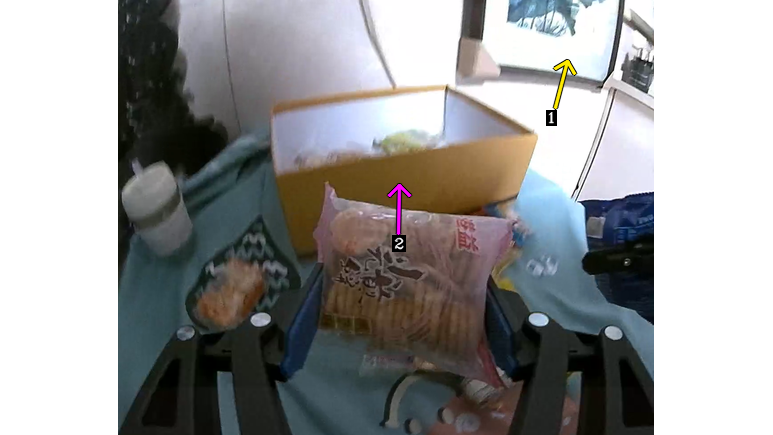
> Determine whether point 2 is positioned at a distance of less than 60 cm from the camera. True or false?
True
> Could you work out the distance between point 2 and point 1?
Going straight from point 2 to point 1 covers 70.4 cm.
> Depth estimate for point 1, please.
In camera coordinates, point 1 has a depth of 55.6 cm.
